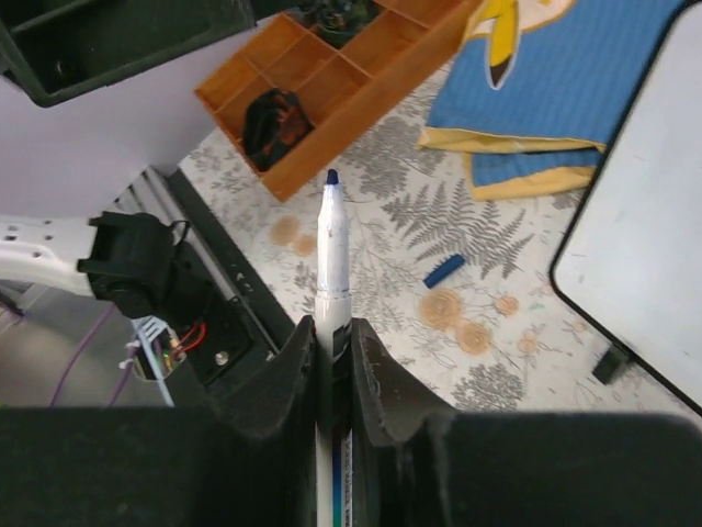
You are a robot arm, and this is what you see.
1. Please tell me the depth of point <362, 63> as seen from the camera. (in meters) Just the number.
0.601
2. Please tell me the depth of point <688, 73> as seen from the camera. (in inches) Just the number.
9.9
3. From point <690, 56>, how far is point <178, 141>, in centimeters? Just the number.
66.7
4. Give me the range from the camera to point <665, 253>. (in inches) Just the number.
11.4
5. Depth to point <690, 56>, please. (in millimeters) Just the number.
249
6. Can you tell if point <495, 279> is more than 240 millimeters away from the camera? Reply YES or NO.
YES
